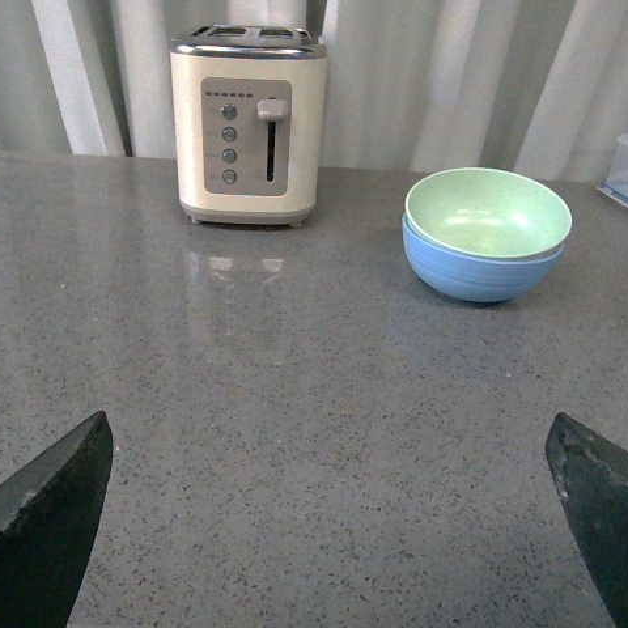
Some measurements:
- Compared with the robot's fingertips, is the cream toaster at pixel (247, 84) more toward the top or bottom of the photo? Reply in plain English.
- The cream toaster at pixel (247, 84) is nearer the top of the photo than the robot's fingertips.
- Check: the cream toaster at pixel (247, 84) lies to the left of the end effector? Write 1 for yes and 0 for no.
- 1
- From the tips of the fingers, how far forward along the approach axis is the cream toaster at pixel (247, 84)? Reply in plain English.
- Moving straight along its axis, the tool tip reaches the level of the cream toaster at pixel (247, 84) after 17.6 in.
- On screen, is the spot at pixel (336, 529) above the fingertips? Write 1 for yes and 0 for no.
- 0.
